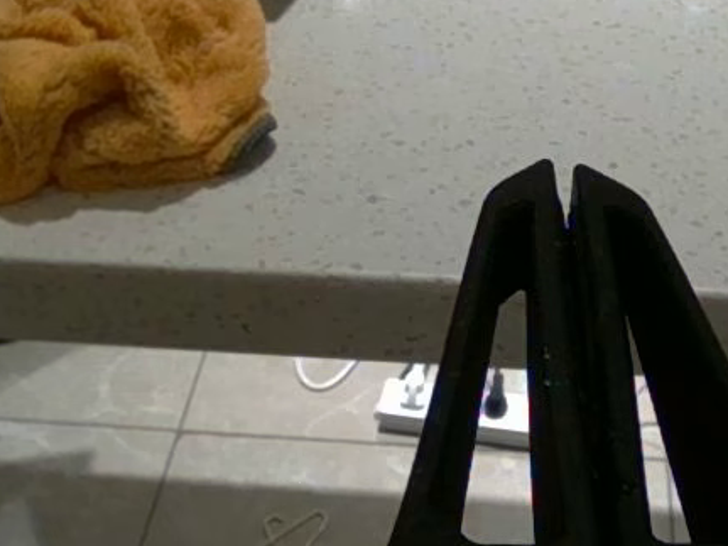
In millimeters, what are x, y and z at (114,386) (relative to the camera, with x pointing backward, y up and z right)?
(-1284, -129, -278)

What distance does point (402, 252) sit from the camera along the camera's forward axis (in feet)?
1.119

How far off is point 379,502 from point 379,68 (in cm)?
77.2

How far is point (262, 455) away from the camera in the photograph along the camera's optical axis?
1.182m

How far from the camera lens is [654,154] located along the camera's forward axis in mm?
373

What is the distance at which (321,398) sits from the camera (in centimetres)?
122.8

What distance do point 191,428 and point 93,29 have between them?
89.6 centimetres

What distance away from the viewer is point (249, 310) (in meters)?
0.342

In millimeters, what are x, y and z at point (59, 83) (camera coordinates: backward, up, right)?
(-345, 57, -91)

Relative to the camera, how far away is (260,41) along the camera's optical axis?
38.7cm

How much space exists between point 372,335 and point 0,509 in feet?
3.097

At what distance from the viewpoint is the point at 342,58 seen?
0.430 metres

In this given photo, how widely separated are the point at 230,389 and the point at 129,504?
0.571ft

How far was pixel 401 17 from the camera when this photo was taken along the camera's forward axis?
1.480 feet

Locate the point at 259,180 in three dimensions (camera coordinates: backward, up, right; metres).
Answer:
(-0.375, 0.031, -0.034)

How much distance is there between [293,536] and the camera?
3.647 feet
